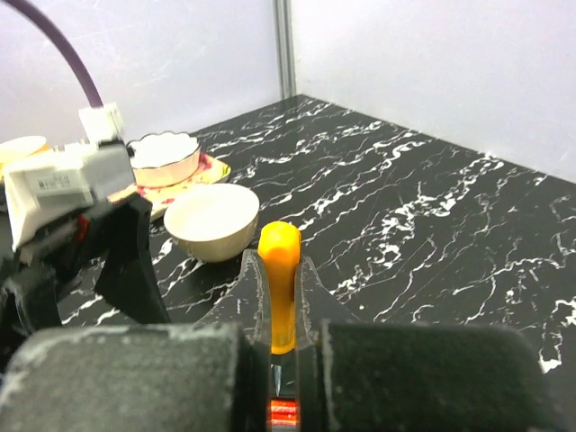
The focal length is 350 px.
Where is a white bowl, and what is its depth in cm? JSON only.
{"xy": [212, 220], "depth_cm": 46.7}
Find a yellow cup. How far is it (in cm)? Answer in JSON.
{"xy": [16, 148], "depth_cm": 51.4}
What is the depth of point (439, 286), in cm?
39.2
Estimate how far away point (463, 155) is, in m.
0.619
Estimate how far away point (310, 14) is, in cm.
77.8
